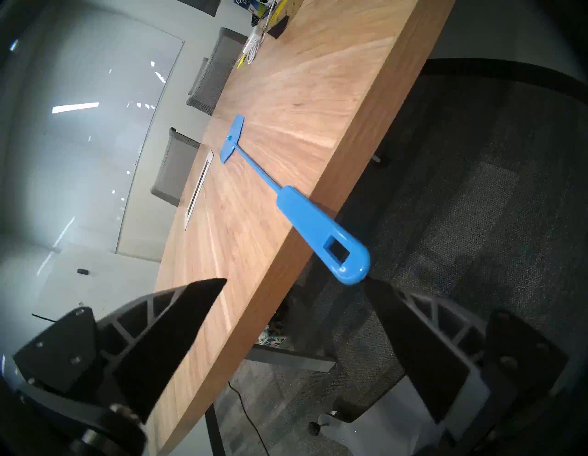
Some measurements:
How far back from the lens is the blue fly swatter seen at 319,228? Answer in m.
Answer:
0.134m
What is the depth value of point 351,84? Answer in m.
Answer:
0.161m
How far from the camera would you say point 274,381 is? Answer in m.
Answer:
1.279m
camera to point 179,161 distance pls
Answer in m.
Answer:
1.272m
